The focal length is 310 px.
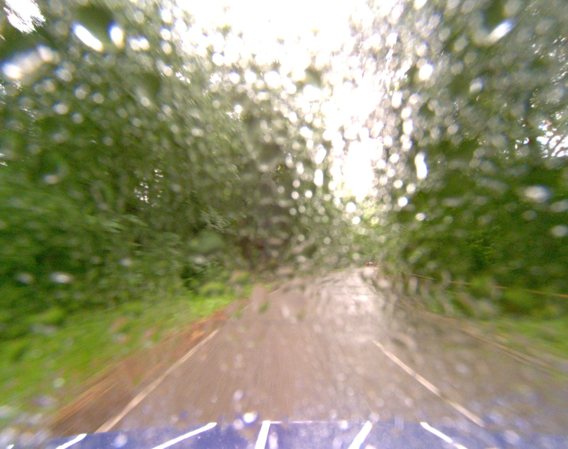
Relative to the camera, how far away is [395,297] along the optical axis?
45.8 feet

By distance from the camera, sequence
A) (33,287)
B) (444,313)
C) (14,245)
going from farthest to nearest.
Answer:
1. (444,313)
2. (33,287)
3. (14,245)

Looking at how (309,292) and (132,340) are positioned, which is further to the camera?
(309,292)

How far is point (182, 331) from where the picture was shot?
7.16 metres

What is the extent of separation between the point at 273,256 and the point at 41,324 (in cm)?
2984

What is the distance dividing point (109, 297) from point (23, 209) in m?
4.51

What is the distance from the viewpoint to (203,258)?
14574 millimetres

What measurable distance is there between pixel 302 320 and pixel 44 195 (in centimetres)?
717

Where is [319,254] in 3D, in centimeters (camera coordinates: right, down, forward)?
(610, 538, 5293)

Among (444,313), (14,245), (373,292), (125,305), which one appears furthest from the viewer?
(373,292)

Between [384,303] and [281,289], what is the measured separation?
7313mm

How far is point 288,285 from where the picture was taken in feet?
66.7

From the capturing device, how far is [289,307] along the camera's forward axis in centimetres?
1067

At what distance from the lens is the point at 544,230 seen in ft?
54.4

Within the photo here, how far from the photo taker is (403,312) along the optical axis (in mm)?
10080

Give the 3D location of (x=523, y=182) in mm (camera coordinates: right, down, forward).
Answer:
(13906, -2275, 19221)

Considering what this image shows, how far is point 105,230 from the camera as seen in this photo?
6564 millimetres

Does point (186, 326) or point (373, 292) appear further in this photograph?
point (373, 292)

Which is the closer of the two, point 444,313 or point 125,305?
point 444,313

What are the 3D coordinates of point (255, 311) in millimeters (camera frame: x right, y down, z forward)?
(-1018, 3088, 10555)

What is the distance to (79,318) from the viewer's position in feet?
24.9

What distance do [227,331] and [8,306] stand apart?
4452mm

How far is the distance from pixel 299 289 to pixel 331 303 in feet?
18.5
